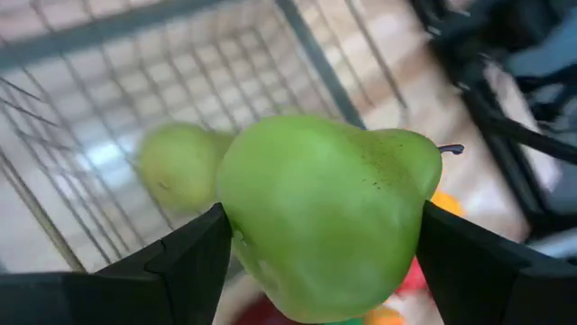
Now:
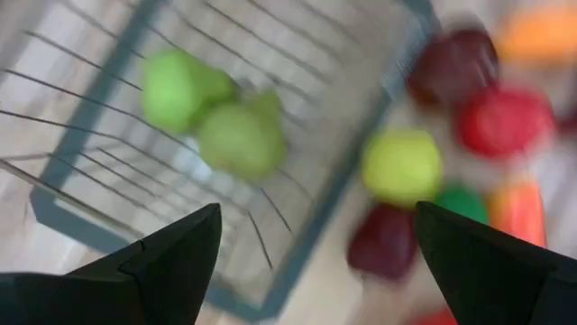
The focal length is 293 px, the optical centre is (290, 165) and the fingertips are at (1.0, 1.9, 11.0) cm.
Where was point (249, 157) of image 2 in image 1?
[192, 182]
